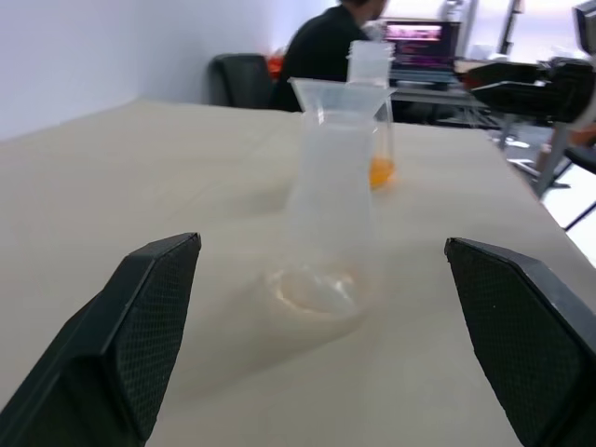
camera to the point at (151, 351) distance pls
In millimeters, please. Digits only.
69
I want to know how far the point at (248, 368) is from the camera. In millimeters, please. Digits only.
209
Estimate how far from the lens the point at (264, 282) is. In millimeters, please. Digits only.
277
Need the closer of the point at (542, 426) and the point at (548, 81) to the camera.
point at (542, 426)
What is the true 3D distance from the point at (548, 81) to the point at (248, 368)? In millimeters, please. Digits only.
337
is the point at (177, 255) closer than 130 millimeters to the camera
Yep
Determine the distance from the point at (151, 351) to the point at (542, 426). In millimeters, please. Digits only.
72
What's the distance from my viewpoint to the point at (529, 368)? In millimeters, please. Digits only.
67
